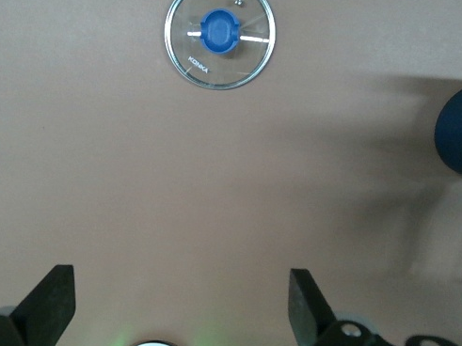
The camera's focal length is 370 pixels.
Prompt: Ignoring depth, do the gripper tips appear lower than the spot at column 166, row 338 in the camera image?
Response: No.

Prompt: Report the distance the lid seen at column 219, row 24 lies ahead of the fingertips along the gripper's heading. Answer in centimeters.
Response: 37.5 centimeters.

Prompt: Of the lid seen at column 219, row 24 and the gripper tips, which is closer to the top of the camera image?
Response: The lid seen at column 219, row 24.

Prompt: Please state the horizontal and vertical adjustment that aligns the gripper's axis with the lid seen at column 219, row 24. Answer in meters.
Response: Right 0.030 meters; up 0.211 meters.

